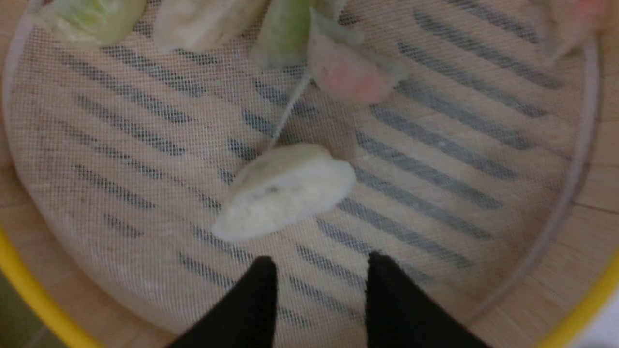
The camera is separated from the spot at pixel (411, 254) by 19 cm.
Relative to the camera, the spot at pixel (311, 147) sits at a depth of 18 cm.
The depth of the spot at pixel (353, 277) is 19 cm.
In camera coordinates, the spot at pixel (45, 229) has a depth of 17 cm.
The distance between the camera and the spot at pixel (339, 142) comes out to 19 cm.
Seen from the camera, the spot at pixel (542, 30) lies at a depth of 18 cm.
The distance of the spot at pixel (27, 182) from the spot at pixel (542, 30) is about 21 cm.
